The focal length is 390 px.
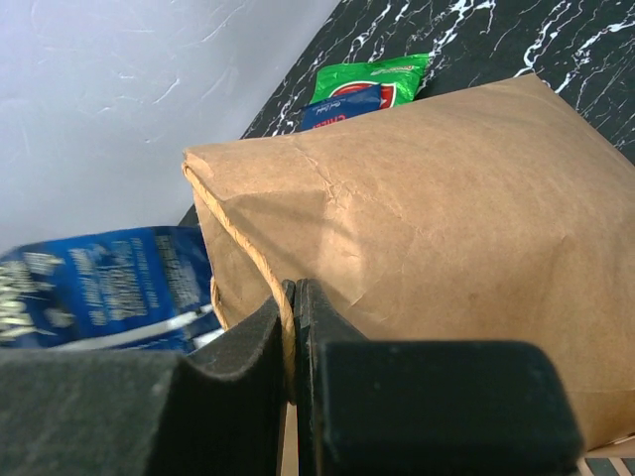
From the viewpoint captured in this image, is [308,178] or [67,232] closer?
[308,178]

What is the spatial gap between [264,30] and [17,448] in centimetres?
75.1

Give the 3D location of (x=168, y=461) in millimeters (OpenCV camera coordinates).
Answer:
(-11, 16, 29)

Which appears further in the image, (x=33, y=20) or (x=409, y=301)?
(x=33, y=20)

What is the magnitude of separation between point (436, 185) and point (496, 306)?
0.209 ft

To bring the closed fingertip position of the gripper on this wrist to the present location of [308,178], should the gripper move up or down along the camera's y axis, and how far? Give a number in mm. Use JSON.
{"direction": "up", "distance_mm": 46}

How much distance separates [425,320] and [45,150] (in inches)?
26.56

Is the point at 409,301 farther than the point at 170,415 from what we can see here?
Yes

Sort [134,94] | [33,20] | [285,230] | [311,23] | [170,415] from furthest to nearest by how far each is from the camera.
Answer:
[311,23]
[134,94]
[33,20]
[285,230]
[170,415]

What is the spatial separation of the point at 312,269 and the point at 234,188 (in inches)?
1.93

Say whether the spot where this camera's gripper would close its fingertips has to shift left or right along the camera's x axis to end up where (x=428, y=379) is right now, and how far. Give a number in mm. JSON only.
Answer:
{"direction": "right", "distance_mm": 17}

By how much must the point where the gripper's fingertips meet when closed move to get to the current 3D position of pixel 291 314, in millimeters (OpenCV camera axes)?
(1, 3, -44)

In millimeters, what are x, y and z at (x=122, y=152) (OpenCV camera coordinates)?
(-340, -156, 674)

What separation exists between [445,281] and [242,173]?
105 millimetres

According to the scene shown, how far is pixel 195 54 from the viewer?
63.9 cm

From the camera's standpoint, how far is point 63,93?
1.900ft

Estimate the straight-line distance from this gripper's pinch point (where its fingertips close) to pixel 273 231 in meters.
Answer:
0.030

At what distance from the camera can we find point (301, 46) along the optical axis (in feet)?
2.309

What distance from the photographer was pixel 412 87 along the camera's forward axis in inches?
19.77

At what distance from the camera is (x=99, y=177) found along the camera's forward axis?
68.0 cm

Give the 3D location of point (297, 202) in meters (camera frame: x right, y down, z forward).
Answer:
(-0.009, -0.017, 0.174)

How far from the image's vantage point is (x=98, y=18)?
0.547m

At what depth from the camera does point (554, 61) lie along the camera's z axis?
0.425m

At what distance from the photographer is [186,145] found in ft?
2.374

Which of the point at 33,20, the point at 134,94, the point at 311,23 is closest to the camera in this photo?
the point at 33,20

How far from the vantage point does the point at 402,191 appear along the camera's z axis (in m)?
0.184
